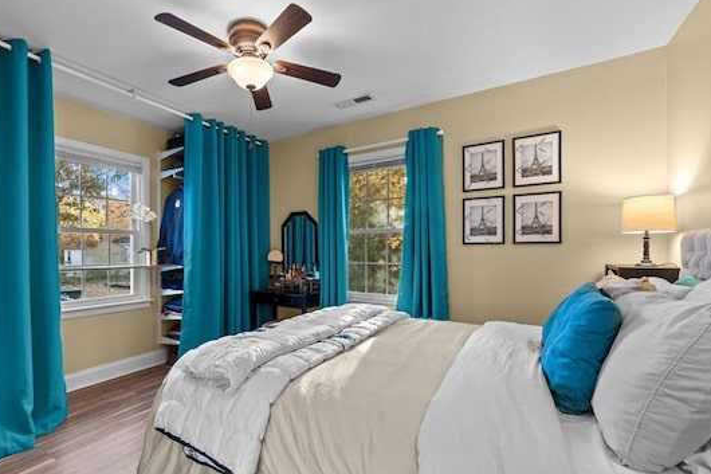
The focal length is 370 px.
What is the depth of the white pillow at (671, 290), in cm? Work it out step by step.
Edge pixels: (648, 278), (689, 290)
Physical size ≈ 16.8 cm
Apparent size = √((689 - 648)² + (290 - 278)²) = 43 px
Distance = focal length · physical size / apparent size = 370 · 16.8 / 43 = 144.6 cm
